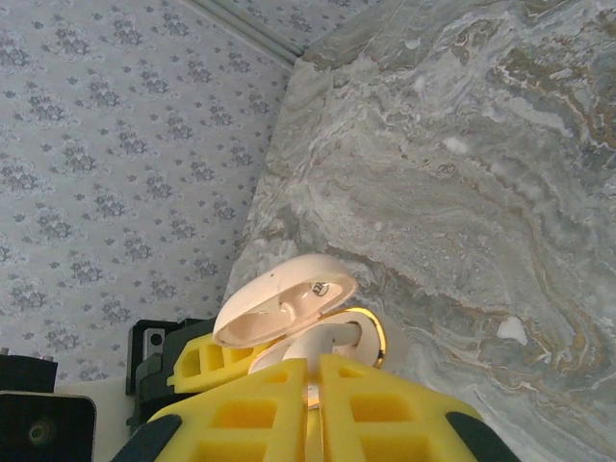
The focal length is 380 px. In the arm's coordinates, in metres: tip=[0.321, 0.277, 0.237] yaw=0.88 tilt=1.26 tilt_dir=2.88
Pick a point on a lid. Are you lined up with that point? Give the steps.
Lid: pixel (285, 300)
Going straight down, the gripper lands: right of the picture
Offset right in the picture ≈ -0.013 m
Offset up in the picture ≈ 0.025 m
Picture right, in the arm's axes = (cos(yaw), sin(yaw)) = (cos(0.88), sin(0.88)) = (0.637, 0.771)
Picture up, in the arm's axes = (-sin(yaw), cos(yaw)) = (-0.771, 0.637)
Move = offset right × picture right + offset up × picture up = -0.013 × (0.637, 0.771) + 0.025 × (-0.771, 0.637) = (-0.028, 0.006) m
Target = tip + move = (0.321, 0.277) + (-0.028, 0.006) = (0.293, 0.283) m
Length of the move = √((-0.028)² + 0.006²) = 0.029 m
Lined up (within 0.02 m)? 0.029 ≥ 0.02, so no
